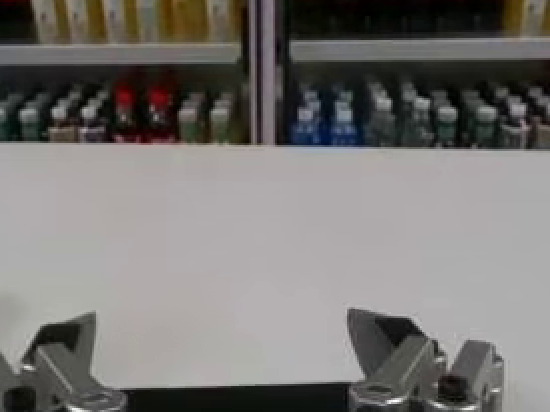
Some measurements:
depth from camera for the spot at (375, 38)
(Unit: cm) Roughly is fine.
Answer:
134 cm
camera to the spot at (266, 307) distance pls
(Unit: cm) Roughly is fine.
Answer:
38 cm
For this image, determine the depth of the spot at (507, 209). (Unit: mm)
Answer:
485 mm
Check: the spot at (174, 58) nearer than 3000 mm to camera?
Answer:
yes
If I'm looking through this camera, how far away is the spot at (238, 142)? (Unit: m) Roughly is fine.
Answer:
1.47 m
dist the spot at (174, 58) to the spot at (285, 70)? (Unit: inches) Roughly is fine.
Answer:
9 in
